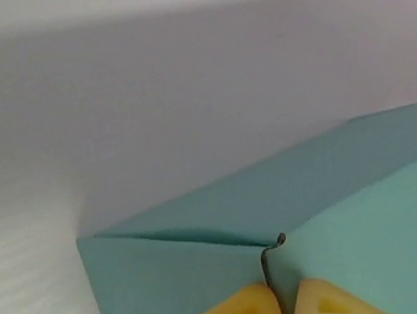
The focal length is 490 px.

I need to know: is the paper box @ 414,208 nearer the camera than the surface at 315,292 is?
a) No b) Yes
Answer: a) No
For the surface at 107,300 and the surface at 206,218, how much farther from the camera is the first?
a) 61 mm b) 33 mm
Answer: b) 33 mm
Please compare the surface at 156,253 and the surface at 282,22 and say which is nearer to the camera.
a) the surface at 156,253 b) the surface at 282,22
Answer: a) the surface at 156,253
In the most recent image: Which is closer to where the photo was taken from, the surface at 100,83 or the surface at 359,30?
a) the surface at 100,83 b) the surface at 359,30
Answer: a) the surface at 100,83
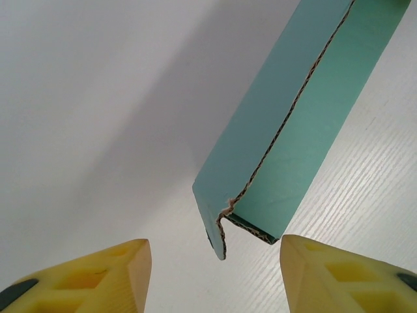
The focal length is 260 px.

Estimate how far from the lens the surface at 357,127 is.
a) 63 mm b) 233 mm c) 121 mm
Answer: b) 233 mm
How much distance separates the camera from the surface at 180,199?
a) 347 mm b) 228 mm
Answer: b) 228 mm
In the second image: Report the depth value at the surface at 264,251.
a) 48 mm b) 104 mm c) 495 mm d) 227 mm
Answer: d) 227 mm
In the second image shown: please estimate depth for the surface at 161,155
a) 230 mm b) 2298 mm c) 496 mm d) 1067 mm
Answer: a) 230 mm
